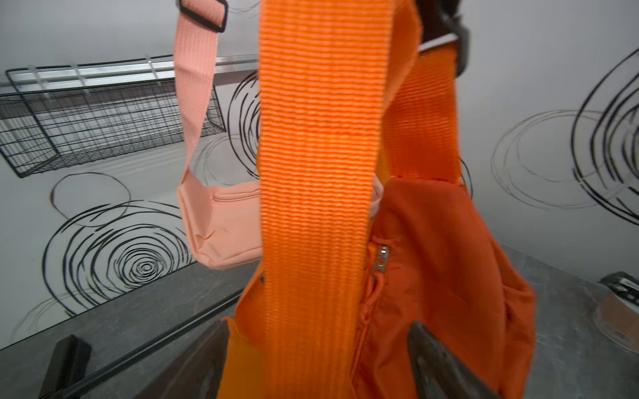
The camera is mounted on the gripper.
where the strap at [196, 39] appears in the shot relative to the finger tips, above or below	above
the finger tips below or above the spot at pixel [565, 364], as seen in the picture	above
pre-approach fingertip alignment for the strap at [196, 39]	left 4.6 inches / up 4.8 inches
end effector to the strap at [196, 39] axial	7.8 inches
